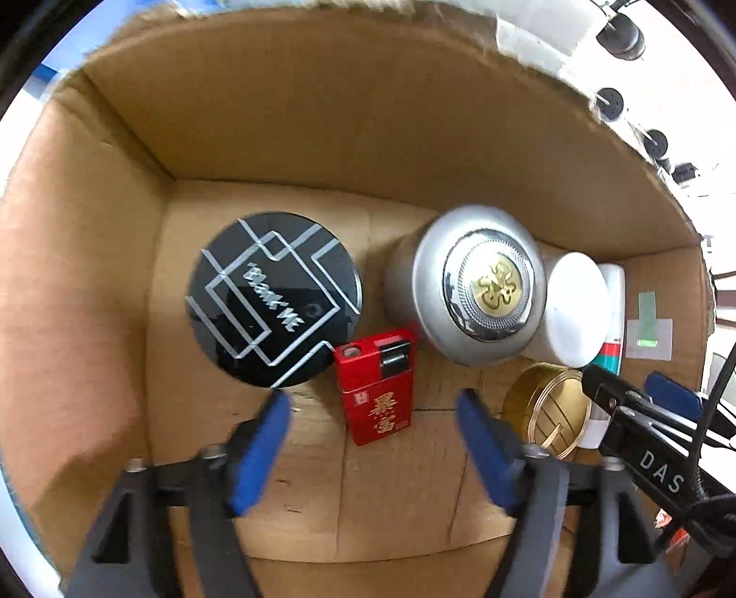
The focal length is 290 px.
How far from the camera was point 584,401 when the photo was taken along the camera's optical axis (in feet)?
0.486

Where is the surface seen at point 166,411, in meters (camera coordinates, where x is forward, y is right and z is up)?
(0.134, -0.122, -0.066)

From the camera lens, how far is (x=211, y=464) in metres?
0.063

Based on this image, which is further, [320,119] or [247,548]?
[247,548]

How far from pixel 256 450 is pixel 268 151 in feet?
0.421

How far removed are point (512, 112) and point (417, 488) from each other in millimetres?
213

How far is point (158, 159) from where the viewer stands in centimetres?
11.2

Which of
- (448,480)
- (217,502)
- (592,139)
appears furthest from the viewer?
(448,480)

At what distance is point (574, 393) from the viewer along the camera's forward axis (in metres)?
0.148

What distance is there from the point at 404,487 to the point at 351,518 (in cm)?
4.2

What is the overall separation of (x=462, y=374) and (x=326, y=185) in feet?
0.452

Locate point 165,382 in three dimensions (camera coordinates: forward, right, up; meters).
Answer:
(0.136, -0.120, -0.047)

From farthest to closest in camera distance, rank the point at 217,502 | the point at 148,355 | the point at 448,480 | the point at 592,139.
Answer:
1. the point at 448,480
2. the point at 148,355
3. the point at 592,139
4. the point at 217,502

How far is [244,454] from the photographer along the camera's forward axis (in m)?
0.068

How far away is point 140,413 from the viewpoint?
115mm

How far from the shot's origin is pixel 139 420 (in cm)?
11.4

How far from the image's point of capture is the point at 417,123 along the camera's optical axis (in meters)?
0.102

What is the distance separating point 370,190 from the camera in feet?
0.524

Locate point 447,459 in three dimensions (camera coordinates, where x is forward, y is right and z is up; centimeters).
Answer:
(16.7, 5.3, -10.6)

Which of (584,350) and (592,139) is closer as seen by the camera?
(592,139)

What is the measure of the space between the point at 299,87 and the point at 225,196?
0.085 meters

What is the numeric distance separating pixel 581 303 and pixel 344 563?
0.242m

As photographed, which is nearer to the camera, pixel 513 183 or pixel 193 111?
pixel 193 111
